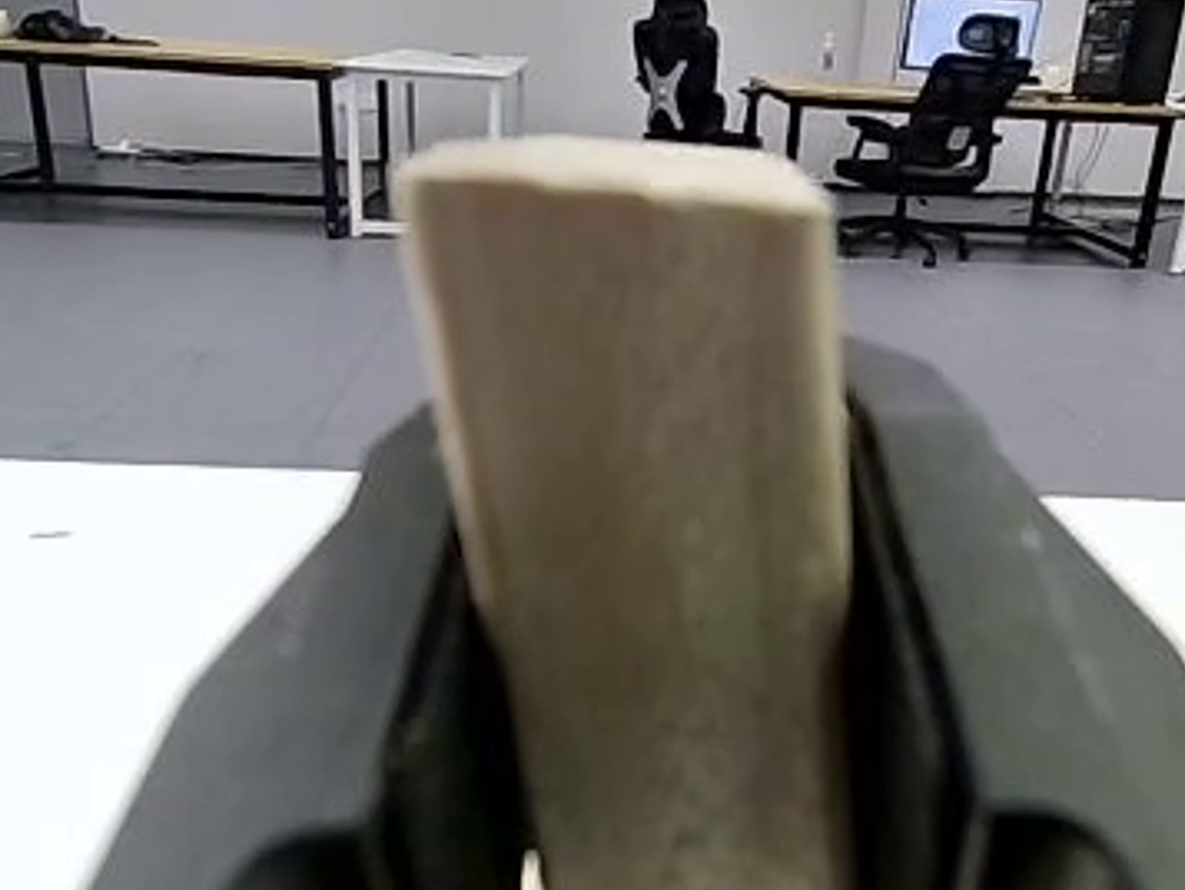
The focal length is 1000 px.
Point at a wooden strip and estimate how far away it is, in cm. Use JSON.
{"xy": [625, 293], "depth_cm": 5.8}
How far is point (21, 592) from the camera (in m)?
0.386
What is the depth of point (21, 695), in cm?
33.6
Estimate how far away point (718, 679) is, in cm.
6.4
